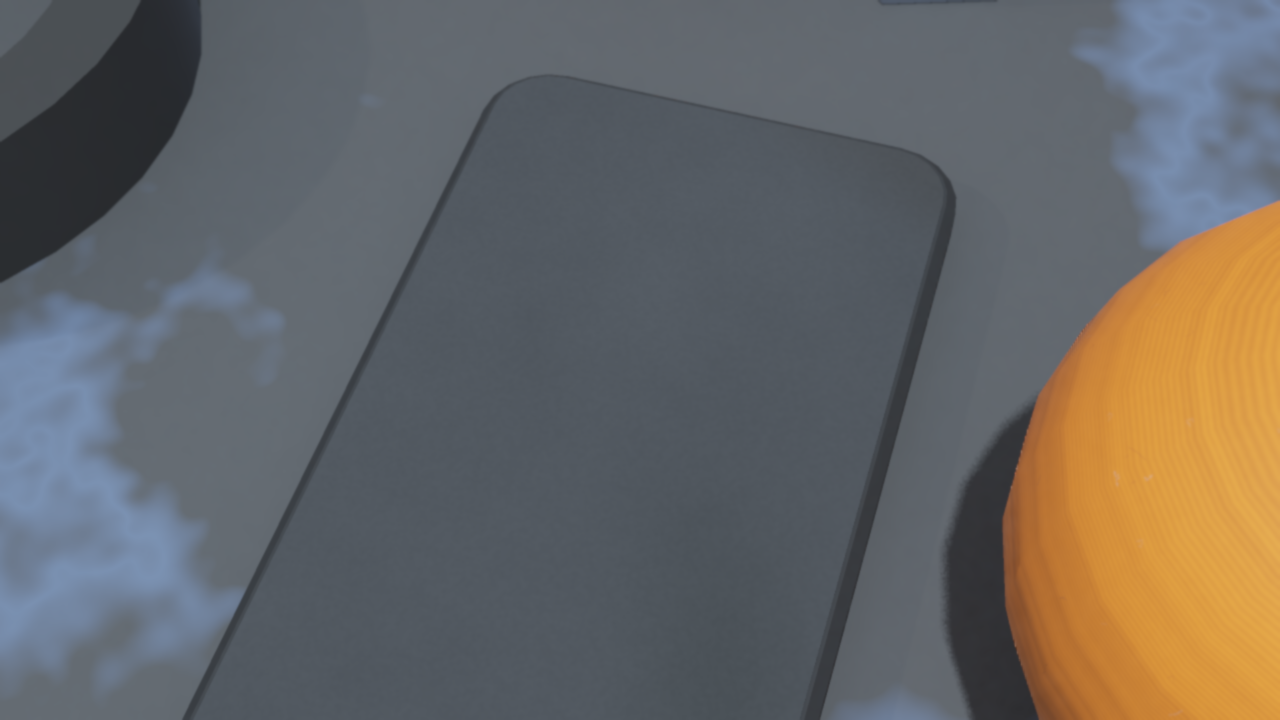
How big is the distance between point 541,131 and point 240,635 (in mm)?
87

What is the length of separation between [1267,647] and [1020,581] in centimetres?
3.1

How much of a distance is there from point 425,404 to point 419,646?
3.4 centimetres

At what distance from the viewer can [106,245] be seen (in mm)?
247

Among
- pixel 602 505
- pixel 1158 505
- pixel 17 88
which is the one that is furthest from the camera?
pixel 17 88

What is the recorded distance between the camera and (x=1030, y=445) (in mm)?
173

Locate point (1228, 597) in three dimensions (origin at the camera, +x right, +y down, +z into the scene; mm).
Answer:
(50, 20, 144)

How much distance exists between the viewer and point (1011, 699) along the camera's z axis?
0.204m

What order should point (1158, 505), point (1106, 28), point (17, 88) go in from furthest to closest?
point (1106, 28) > point (17, 88) > point (1158, 505)

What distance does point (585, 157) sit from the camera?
0.243 metres

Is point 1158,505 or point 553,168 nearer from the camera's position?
point 1158,505

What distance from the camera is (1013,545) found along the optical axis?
0.568ft

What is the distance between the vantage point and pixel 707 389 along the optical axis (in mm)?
220

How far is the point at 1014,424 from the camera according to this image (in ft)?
0.741

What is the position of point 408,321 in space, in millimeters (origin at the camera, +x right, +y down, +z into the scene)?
(-31, -5, 228)

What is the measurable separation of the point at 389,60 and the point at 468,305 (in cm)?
5.8

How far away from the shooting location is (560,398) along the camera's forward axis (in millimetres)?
220

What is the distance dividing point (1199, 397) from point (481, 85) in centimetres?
14.3

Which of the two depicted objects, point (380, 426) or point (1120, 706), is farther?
point (380, 426)

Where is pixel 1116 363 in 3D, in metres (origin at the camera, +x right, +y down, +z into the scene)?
(0.046, 0.000, 0.162)

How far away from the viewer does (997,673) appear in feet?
0.675

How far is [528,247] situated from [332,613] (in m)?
0.060

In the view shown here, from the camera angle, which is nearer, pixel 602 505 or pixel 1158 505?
pixel 1158 505
